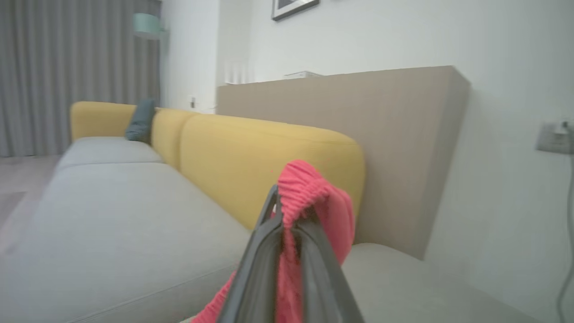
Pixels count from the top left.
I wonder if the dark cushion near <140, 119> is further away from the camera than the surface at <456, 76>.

yes

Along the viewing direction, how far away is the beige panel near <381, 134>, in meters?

From the viewpoint of this photo, the beige panel near <381, 134> is 0.738 m away.

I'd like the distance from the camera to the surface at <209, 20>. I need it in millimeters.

Looking through the camera, the surface at <209, 20> is about 1716 mm away.

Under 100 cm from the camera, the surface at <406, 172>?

yes

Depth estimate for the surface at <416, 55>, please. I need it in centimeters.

Along the camera's viewing axis, the surface at <416, 55> is 85.9 cm out.

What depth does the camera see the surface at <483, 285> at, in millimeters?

Looking through the camera, the surface at <483, 285> is about 719 mm away.

